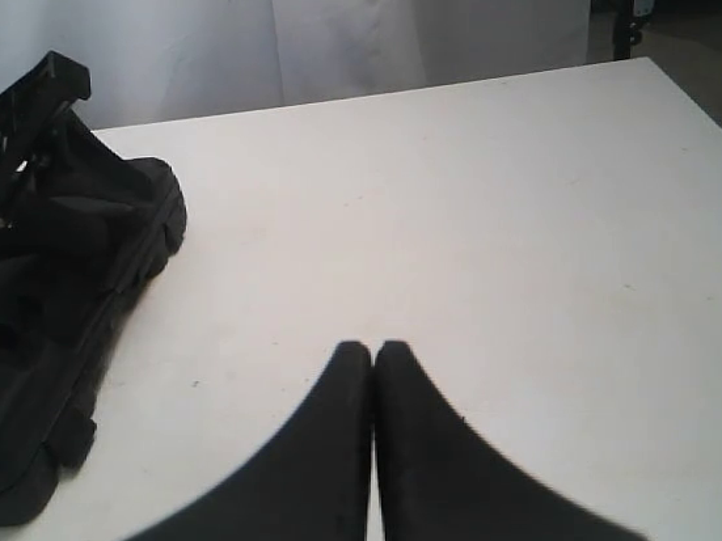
**distance camera the spot at <439, 143>
A rough figure will do.**
roughly 56 centimeters

**closest to cam between the spot at <235, 288> and the spot at <535, 388>?**
the spot at <535, 388>

**Between the spot at <359, 333> and the spot at <561, 223>, what's the distance? A rough figure will do.**
roughly 17 centimeters

**Q: distance between the spot at <536, 347> and the spot at <535, 388>? A rough figure will do.**
roughly 3 centimeters

**distance from camera to the spot at <510, 286>? A rough figure will do.**
roughly 40 centimeters

**I need to know which is nearer the camera, the spot at <561, 223> or the spot at <536, 347>.**
the spot at <536, 347>

